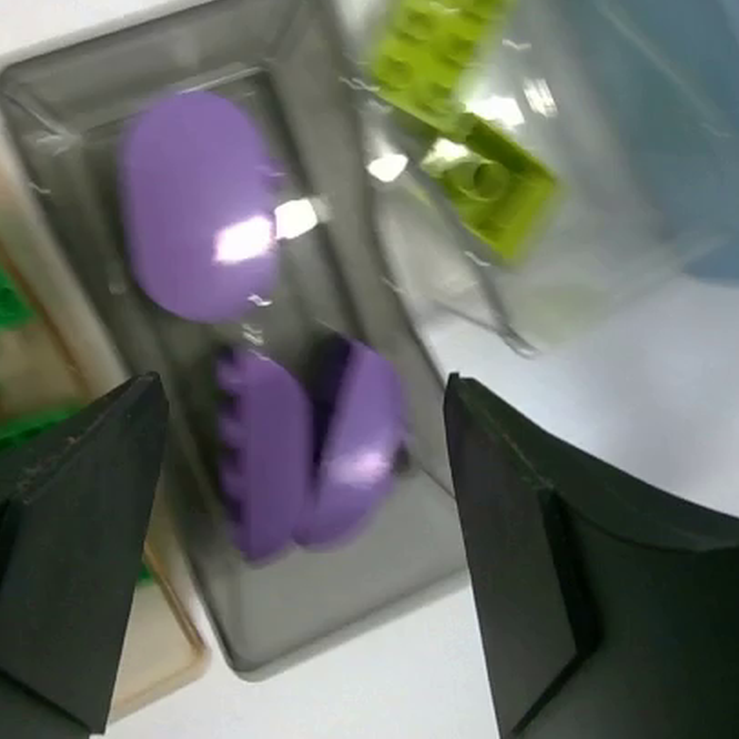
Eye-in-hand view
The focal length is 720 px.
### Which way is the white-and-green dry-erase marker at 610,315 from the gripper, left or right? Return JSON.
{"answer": null}

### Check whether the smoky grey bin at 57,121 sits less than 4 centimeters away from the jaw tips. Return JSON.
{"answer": false}

